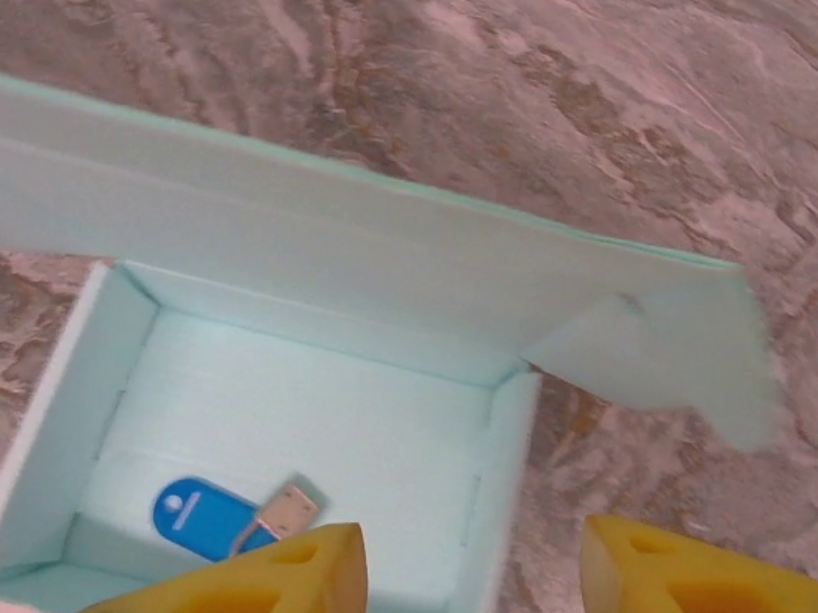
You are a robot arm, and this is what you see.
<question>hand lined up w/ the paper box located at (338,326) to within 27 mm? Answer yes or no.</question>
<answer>no</answer>
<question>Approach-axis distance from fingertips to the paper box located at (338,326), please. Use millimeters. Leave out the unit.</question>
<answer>130</answer>
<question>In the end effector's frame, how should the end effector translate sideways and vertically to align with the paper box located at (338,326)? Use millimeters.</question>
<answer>left: 48, down: 25</answer>
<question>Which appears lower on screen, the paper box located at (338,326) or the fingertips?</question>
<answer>the fingertips</answer>
